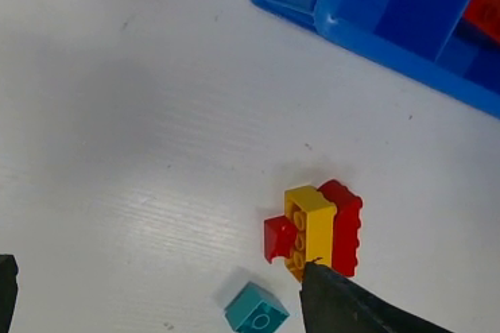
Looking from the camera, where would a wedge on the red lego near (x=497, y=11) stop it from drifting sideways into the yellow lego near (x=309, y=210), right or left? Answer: left
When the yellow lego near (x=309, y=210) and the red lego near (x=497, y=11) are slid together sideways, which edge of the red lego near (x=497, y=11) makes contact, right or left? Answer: left
